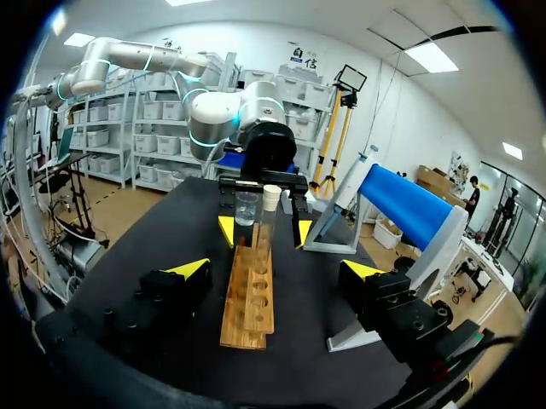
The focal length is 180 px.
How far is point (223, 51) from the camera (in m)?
1.76
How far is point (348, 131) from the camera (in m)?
2.28
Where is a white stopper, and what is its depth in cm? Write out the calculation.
Pixel: (271, 191)
Edges: (272, 185), (272, 210)
Apparent size = 210 - 185 = 25 px
Actual size: about 3.0 cm
Depth = focal length * actual size / apparent size = 180 * 3.0 / 25 = 21.6 cm
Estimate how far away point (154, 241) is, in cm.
35.3
